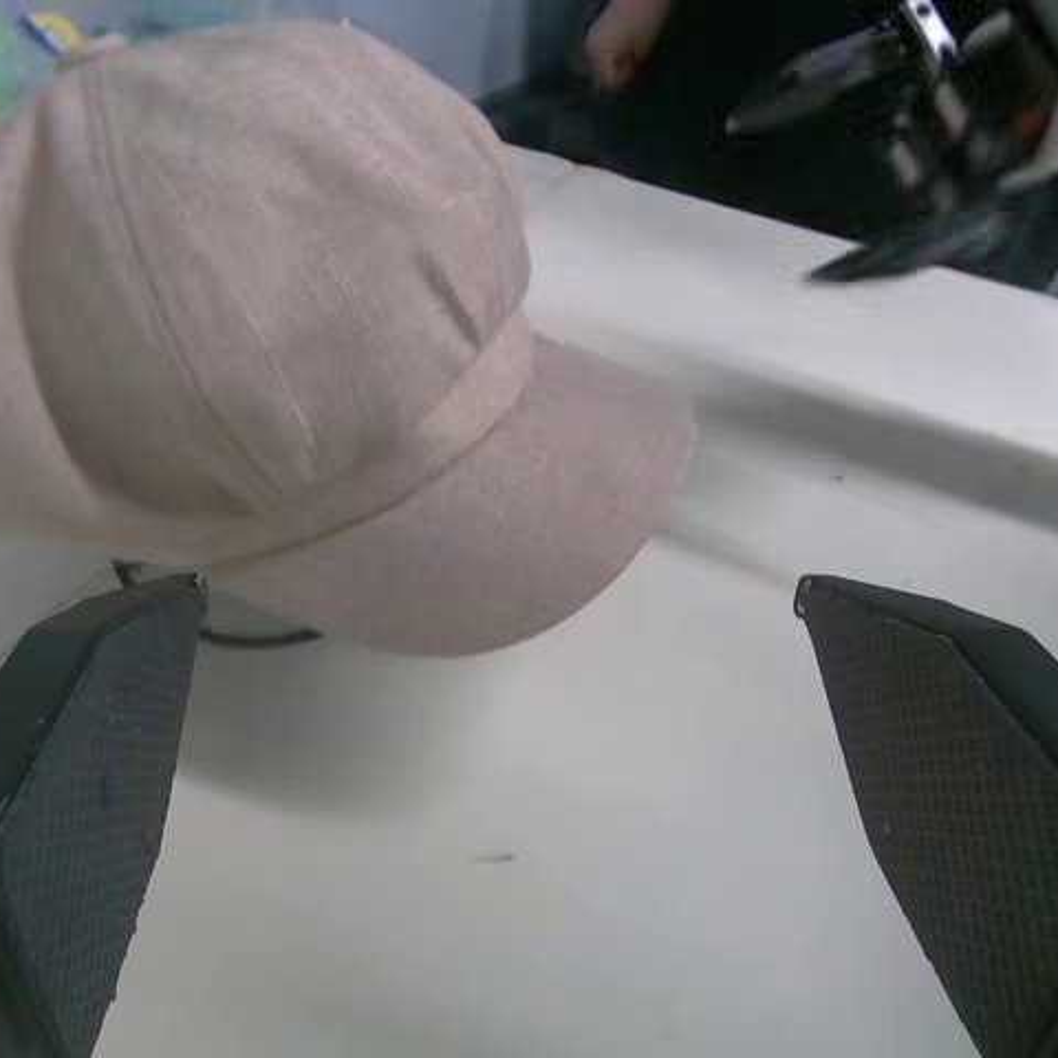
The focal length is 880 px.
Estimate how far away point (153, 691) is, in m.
0.086
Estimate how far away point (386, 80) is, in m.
0.195
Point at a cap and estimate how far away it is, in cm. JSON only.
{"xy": [206, 325], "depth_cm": 17.4}
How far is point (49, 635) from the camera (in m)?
0.077
